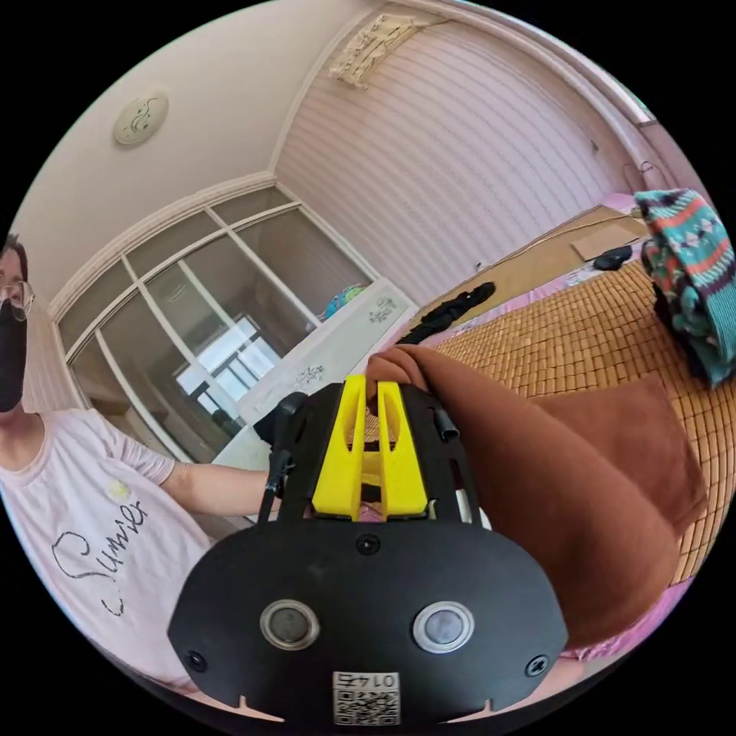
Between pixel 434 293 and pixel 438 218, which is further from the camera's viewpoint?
pixel 434 293

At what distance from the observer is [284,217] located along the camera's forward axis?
5.531ft

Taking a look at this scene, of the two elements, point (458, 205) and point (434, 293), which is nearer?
point (458, 205)

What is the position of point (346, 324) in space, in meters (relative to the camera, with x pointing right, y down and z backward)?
(-0.189, -0.420, -1.672)

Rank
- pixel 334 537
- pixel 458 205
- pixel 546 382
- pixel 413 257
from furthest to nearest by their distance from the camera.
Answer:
pixel 413 257
pixel 458 205
pixel 546 382
pixel 334 537

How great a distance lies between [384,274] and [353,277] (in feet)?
1.055

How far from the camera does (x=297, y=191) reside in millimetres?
1631

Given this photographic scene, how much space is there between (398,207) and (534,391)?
1.715m

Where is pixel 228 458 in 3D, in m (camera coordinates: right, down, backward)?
(-0.965, 0.552, -1.218)

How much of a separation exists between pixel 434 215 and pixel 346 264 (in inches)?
39.69

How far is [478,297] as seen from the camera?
1002 mm

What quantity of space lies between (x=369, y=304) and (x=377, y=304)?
3.26 inches

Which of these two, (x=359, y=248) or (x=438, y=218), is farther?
(x=359, y=248)

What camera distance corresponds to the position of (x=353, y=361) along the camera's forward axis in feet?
5.260

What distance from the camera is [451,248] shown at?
143.9cm

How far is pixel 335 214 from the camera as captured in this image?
1686 millimetres

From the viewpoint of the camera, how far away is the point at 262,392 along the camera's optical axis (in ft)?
4.237

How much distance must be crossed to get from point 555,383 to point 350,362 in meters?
1.365

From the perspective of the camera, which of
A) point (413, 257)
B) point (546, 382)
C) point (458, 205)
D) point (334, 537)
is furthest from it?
point (413, 257)

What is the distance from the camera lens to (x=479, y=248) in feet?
4.330

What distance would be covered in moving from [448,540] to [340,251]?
2.352 m

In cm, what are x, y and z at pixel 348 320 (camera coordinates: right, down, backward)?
(-17.3, -45.7, -169.4)

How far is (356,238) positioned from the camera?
1813 mm
